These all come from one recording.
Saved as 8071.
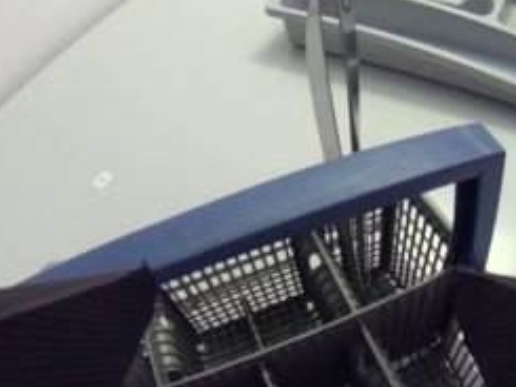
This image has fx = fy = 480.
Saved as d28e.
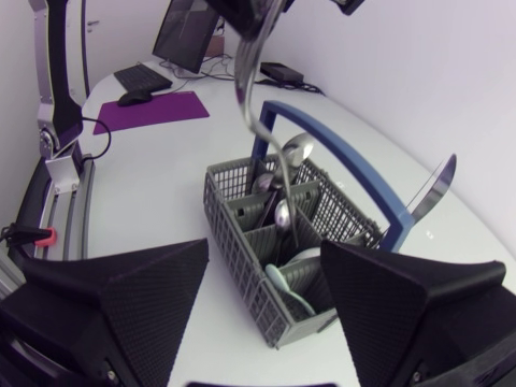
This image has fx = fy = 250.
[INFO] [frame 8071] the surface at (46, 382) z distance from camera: 7 cm
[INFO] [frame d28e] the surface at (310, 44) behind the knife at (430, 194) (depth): 80 cm
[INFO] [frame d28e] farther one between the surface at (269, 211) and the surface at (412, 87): the surface at (412, 87)
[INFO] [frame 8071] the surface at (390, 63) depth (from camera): 48 cm
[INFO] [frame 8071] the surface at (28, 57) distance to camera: 63 cm
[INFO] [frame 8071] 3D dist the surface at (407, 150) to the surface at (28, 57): 65 cm
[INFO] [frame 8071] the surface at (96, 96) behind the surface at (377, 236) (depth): 26 cm
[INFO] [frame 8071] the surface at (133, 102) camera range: 53 cm
